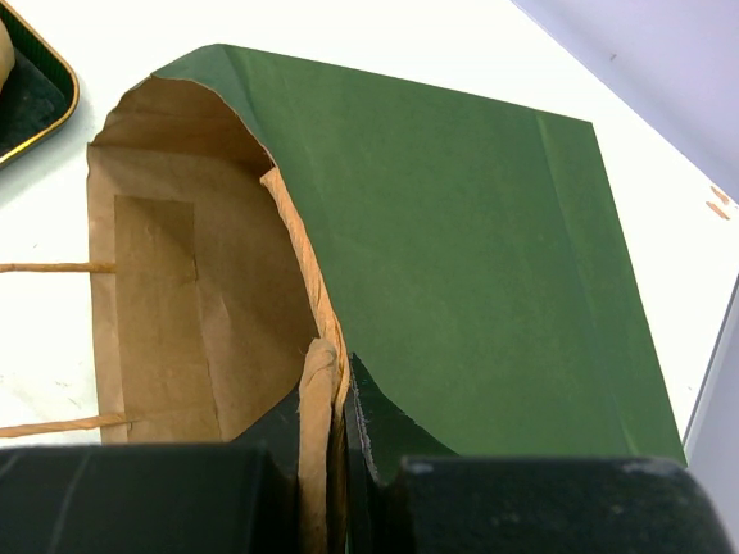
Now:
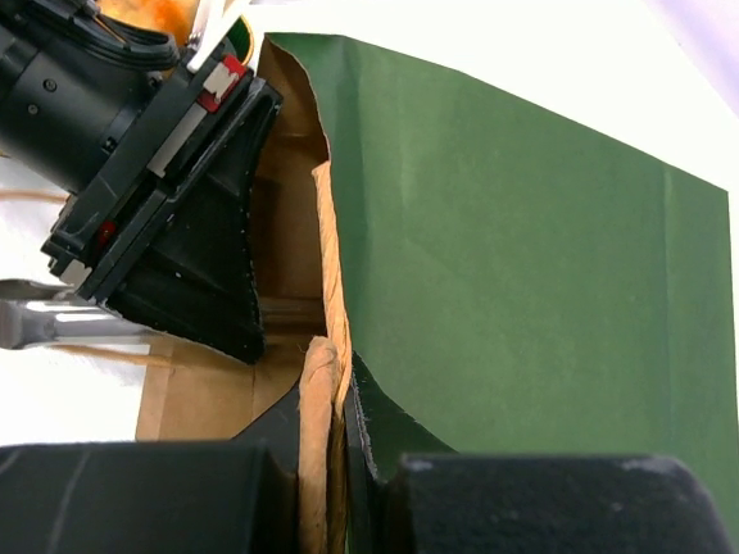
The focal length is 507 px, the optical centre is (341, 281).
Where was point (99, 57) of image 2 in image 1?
moved
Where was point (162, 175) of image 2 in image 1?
moved
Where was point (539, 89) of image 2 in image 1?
[391, 64]
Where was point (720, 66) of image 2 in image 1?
[553, 9]
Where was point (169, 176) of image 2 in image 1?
moved
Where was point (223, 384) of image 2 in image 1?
hidden
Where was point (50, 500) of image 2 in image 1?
on the gripper
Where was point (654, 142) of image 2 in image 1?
[510, 94]
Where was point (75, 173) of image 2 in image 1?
moved
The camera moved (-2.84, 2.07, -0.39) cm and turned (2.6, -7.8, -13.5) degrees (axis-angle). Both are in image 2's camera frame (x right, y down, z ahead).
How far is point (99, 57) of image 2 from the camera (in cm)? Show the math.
Same point in image 1: it moved, so can't triangulate
Estimated depth ≈ 15.8 cm
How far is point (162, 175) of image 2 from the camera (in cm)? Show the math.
Same point in image 1: it moved, so can't triangulate
Estimated depth ≈ 16.9 cm
